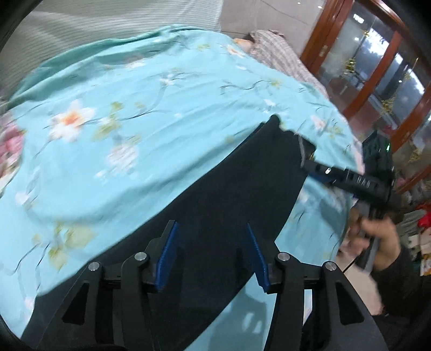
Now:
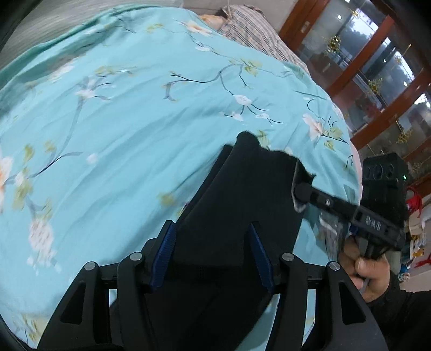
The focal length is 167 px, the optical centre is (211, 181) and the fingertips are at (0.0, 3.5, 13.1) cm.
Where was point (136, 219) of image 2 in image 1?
[208, 147]
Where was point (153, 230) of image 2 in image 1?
[215, 156]
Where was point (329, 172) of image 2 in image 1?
[331, 153]
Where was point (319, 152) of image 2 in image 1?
[323, 140]
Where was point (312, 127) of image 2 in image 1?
[316, 122]
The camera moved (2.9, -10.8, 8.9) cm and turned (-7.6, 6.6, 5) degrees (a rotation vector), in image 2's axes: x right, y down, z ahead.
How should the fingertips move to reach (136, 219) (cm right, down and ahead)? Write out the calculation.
In image 1: (208, 147)
Lens distortion: small
Without the rotation = (208, 147) rotated by (7.6, -6.6, -5) degrees = (184, 124)
Parallax in y = 124 - 219 = -95 px
Pixels from centre = 124 - 181 = -57 px
Depth = (focal length * move down - pixels from centre * move ahead) / parallax = (167 * (-10.8) - (-57) * 8.9) / (-95) = (-1803.6 - (-507.3)) / (-95) = -1296.3 / (-95) = 13.6 cm
Right of the camera ≈ -6.8 cm
Down from the camera ≈ 3.4 cm
Offset = (right, down, depth) - fingertips = (-6.8, 3.4, 13.6) - (0.0, 3.5, 13.1) = (-6.8, -0.1, 0.5) cm
Would the fingertips close on that exact spot? no
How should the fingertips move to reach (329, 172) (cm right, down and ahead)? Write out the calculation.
In image 1: (331, 153)
Lens distortion: too large to triangulate
Depth ≈ 22.4 cm
Right of the camera ≈ 19.4 cm
Down from the camera ≈ -1.4 cm
Offset = (right, down, depth) - fingertips = (19.4, -1.4, 22.4) - (0.0, 3.5, 13.1) = (19.4, -4.9, 9.3) cm
Would the fingertips close on that exact spot? no
